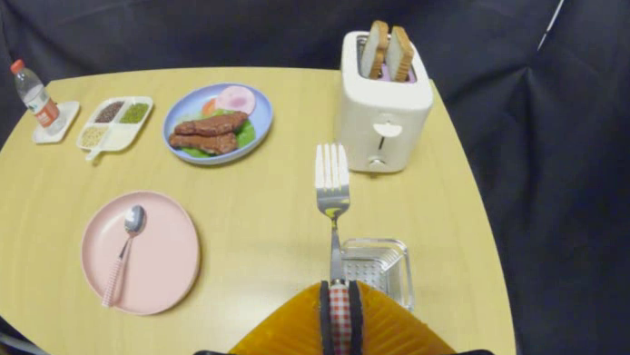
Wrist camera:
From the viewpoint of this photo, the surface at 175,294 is 32.5 centimetres away.
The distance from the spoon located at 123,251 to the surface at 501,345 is 57.6 centimetres.
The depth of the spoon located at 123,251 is 35.6 centimetres.
